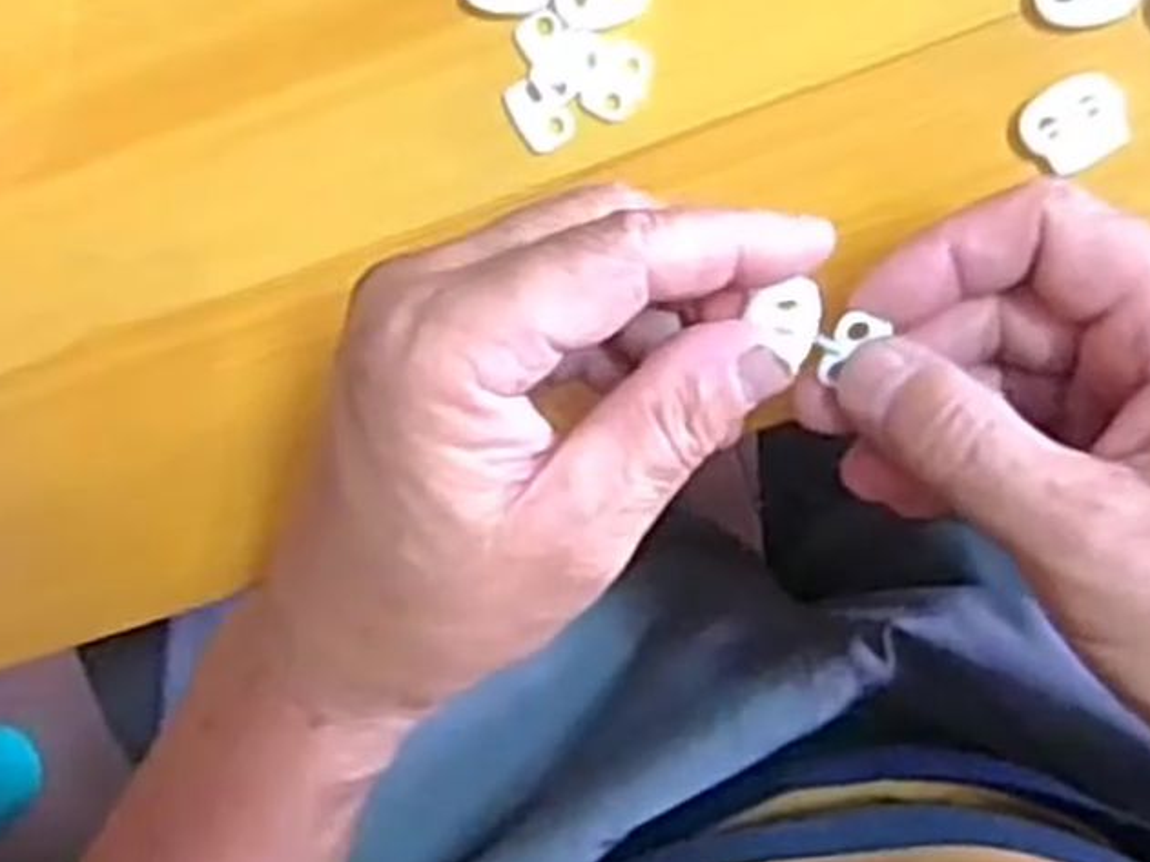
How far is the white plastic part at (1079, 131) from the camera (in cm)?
33.4
